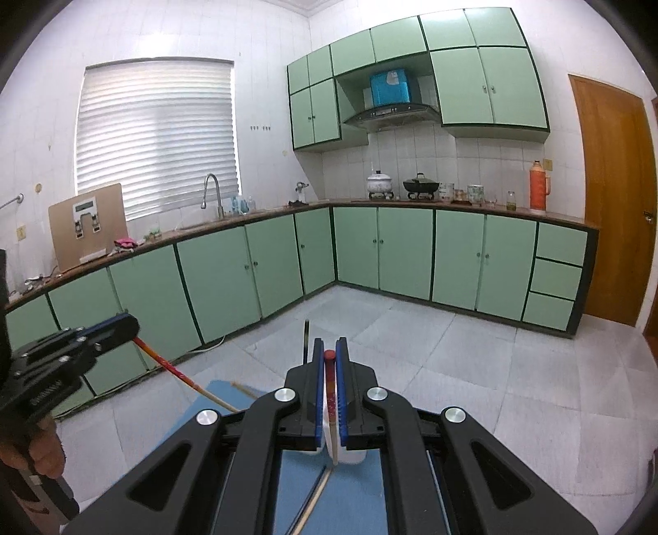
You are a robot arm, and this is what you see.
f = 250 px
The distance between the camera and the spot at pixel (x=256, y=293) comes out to 1.7 m.
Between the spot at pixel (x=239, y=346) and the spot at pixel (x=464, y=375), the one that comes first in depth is the spot at pixel (x=464, y=375).
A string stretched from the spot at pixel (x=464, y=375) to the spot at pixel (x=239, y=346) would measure 1.4 m.
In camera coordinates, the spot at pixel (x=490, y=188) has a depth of 1.7 m.
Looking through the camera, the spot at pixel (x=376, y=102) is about 1.7 m away.
